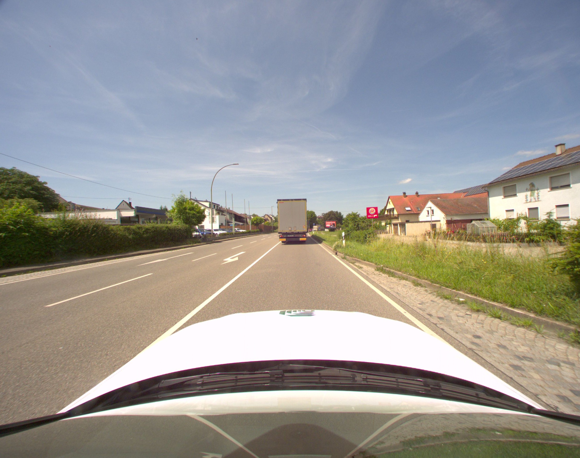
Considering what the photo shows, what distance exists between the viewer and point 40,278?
7279 millimetres

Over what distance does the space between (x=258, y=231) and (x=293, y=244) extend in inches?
1282

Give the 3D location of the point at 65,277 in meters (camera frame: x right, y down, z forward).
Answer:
(-7.89, 1.69, 7.48)

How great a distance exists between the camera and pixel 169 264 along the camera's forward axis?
9461 mm

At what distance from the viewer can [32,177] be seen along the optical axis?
122 feet

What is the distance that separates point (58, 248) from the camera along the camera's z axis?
10.7 meters

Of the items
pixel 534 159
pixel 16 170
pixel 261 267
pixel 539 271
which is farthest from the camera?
pixel 16 170

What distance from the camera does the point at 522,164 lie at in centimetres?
2687

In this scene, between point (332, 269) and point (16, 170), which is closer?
point (332, 269)

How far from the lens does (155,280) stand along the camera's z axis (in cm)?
660

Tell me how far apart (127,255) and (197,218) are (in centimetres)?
999

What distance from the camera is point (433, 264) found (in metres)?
6.66

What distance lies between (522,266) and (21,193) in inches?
2184

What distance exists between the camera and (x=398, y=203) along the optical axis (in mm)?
52477

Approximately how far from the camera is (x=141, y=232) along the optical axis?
1542 cm

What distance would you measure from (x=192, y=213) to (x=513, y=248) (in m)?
23.0

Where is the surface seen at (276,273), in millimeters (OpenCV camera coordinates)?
(-609, 1516, 7278)

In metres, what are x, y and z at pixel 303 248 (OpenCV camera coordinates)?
(0.64, 1.46, 15.48)

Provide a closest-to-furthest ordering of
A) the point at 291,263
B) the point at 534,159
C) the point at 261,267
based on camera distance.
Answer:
the point at 261,267
the point at 291,263
the point at 534,159

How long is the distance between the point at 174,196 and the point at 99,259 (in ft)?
33.5

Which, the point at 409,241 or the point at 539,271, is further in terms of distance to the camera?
the point at 409,241

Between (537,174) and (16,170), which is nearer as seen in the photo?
(537,174)

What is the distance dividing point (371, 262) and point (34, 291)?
10.2m
